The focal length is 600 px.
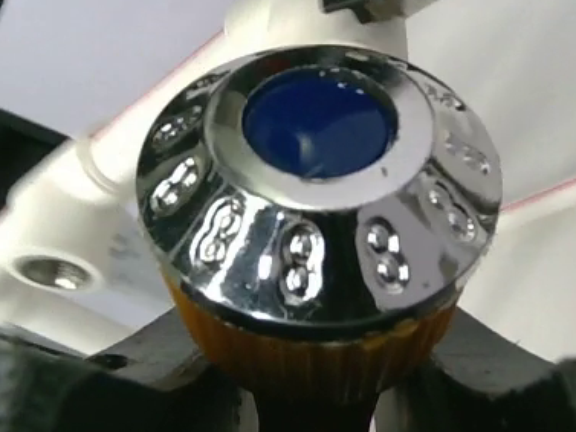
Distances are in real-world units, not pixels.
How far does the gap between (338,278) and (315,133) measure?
20mm

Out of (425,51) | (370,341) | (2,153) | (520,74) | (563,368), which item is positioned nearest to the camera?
(563,368)

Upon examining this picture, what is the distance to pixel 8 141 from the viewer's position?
15.47 inches

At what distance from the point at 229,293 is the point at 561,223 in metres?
0.542

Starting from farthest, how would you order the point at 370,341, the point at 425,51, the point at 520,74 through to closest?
1. the point at 425,51
2. the point at 520,74
3. the point at 370,341

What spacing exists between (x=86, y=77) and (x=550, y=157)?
61.3 centimetres

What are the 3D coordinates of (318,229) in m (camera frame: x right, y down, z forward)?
(0.004, 0.001, 0.067)

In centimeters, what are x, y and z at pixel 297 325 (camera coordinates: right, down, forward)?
(0.1, 1.2, 6.5)

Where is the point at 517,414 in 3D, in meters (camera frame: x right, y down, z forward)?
(0.017, 0.014, 0.043)

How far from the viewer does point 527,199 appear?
1.886ft

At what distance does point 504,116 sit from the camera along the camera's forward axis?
66.1cm

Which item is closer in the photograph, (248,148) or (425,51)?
(248,148)

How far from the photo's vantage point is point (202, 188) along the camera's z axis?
73 millimetres

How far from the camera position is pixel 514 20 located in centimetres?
72.4

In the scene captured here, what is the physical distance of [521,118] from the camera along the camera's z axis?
2.109ft

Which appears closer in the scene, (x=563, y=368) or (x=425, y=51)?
(x=563, y=368)

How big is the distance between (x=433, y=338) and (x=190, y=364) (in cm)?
3.1

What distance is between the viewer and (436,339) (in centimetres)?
7.7

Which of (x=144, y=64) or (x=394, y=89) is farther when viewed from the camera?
(x=144, y=64)

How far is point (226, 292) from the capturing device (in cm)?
6.8

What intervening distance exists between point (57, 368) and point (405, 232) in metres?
0.042

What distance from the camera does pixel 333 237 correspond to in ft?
0.220
